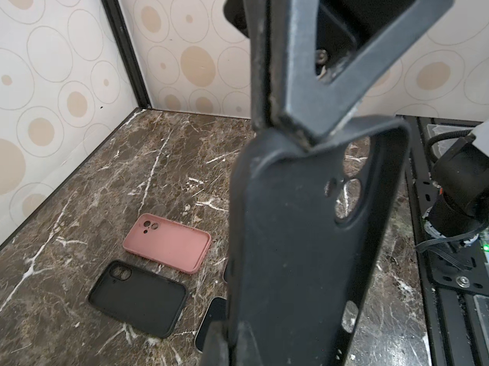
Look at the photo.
(1) Would turning the camera left swing it toward or away from the black phone case at <143, 300>?
Solution: Toward.
(2) Is the black phone case at <143, 300> closer to the image's left edge than to its right edge?
Solution: Yes.
(3) Does the left side of the frame lie nearer to the pink case at <163, 240> than the right side does?
Solution: Yes.
